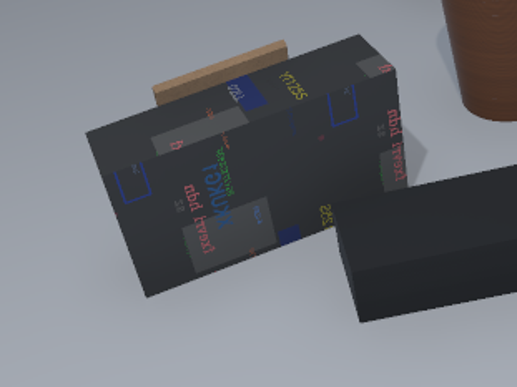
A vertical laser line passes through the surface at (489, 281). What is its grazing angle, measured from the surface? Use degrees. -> 0
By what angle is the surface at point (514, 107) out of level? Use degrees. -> 83
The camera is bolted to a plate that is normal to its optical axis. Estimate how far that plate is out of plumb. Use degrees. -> 39
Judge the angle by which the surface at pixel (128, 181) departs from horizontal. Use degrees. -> 90
